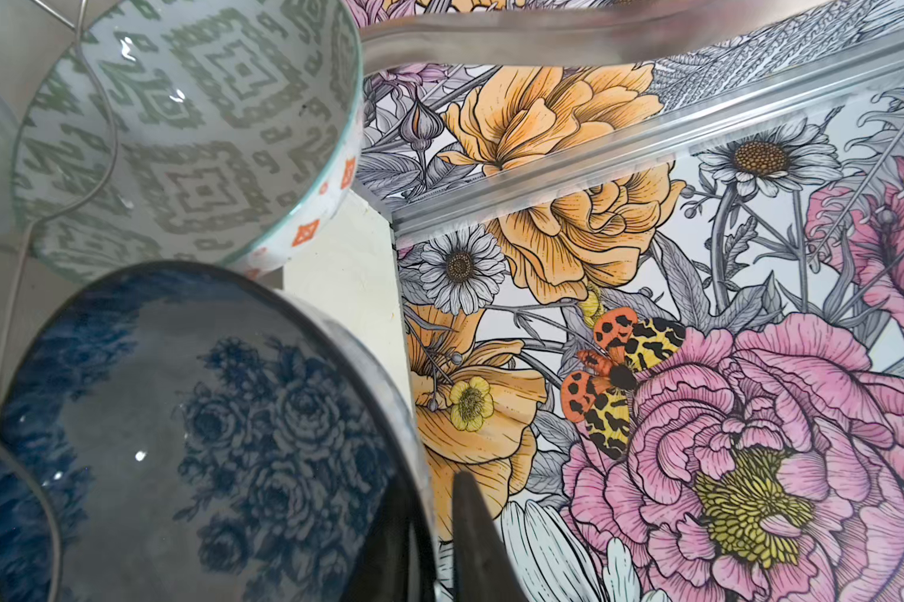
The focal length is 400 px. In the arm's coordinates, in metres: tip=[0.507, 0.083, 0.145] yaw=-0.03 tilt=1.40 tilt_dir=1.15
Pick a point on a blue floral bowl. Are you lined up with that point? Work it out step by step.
Blue floral bowl: pixel (193, 432)
Going straight down, the gripper lands at: (171, 524)
Offset right in the image ~ -0.009 m (measured in the arm's xy plane; from this camera angle, the point appears right of the landing spot)
Offset up in the image ~ 0.023 m
Image right, in the arm's axes = (cos(yaw), sin(yaw)) = (cos(-0.03), sin(-0.03)) = (1.000, -0.030)
Image up, in the arm's axes = (-sin(yaw), cos(yaw)) = (0.030, 1.000)
Move = offset right * image right + offset up * image up = -0.009 * (1.000, -0.030) + 0.023 * (0.030, 1.000) = (-0.008, 0.023) m
Goal = tip + move = (0.507, 0.083) + (-0.008, 0.023) = (0.499, 0.106) m
Length of the move = sqrt((-0.008)**2 + 0.023**2) = 0.024 m
Lined up (within 0.02 m)? 0.024 >= 0.02, so no
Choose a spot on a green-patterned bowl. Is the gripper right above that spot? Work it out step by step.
Green-patterned bowl: pixel (193, 114)
Going straight down, the gripper lands at: (171, 524)
Offset right in the image ~ -0.052 m (measured in the arm's xy plane; from this camera angle, the point appears right of the landing spot)
Offset up in the image ~ 0.134 m
Image right, in the arm's axes = (cos(yaw), sin(yaw)) = (cos(-0.03), sin(-0.03)) = (1.000, -0.030)
Image up, in the arm's axes = (-sin(yaw), cos(yaw)) = (0.030, 1.000)
Move = offset right * image right + offset up * image up = -0.052 * (1.000, -0.030) + 0.134 * (0.030, 1.000) = (-0.048, 0.136) m
Goal = tip + move = (0.507, 0.083) + (-0.048, 0.136) = (0.459, 0.219) m
Length of the move = sqrt((-0.048)**2 + 0.136**2) = 0.144 m
Lined up (within 0.02 m)? 0.144 >= 0.02, so no
